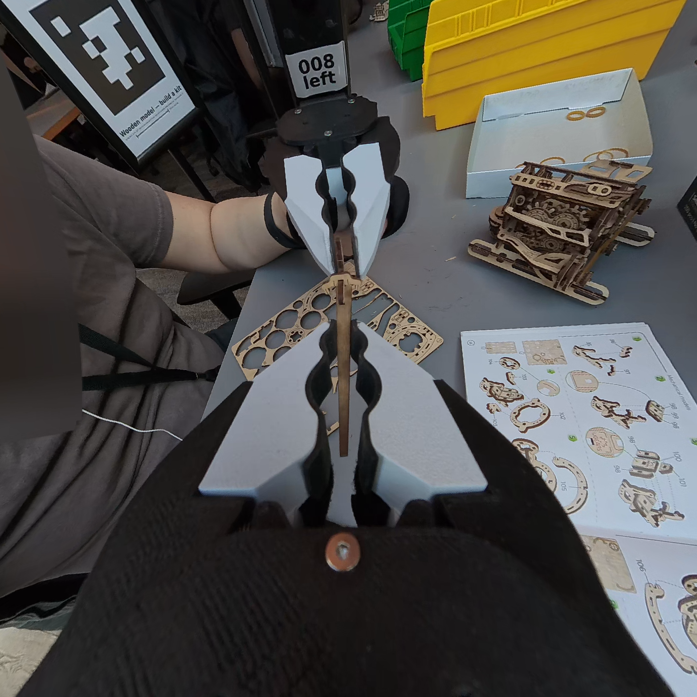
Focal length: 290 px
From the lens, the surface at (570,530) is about 6 centimetres away.
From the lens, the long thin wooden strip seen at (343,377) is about 14 centimetres away.
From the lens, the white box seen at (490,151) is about 41 centimetres away.
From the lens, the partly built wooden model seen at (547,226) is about 25 centimetres away.
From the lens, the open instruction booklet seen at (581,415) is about 21 centimetres away.
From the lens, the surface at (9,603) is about 38 centimetres away.
